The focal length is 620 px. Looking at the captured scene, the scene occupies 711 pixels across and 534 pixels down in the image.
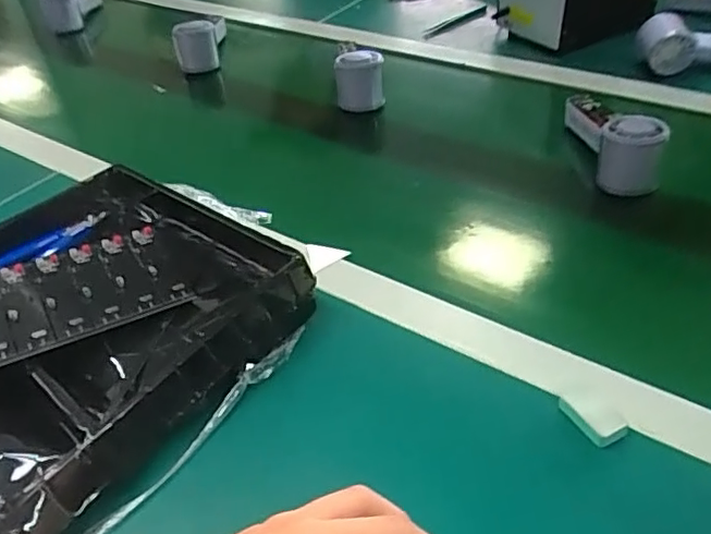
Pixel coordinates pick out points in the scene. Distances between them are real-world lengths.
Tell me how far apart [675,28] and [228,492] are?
71.6 cm

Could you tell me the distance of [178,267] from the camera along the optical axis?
49.7cm

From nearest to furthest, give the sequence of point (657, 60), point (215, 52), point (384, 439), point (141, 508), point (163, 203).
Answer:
point (141, 508) → point (384, 439) → point (163, 203) → point (657, 60) → point (215, 52)

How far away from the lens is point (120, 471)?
0.38m

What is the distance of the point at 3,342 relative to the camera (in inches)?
16.73

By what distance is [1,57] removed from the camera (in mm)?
2292

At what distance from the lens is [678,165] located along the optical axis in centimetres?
78.5

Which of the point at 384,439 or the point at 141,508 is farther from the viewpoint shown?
the point at 384,439

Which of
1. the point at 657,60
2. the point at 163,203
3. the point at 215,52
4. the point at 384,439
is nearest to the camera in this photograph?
the point at 384,439

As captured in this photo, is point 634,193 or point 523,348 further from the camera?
point 634,193

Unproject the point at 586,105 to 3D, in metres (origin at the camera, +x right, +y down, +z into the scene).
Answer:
(0.242, -0.169, 0.652)

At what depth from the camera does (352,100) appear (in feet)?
2.41

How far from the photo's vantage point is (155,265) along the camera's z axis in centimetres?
48.8

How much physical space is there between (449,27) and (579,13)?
8.53 inches

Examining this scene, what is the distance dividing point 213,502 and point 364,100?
0.49 metres

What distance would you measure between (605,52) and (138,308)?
2.375ft

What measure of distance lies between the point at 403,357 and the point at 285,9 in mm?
963

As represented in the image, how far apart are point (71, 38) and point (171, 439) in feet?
3.13

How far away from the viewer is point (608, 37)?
84.4 centimetres

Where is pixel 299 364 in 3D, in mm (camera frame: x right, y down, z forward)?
(-41, 73, 464)

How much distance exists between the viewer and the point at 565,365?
1.432 ft

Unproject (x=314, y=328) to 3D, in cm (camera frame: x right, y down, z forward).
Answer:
(-3.3, 4.8, 48.9)

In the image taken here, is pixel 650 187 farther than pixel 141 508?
Yes
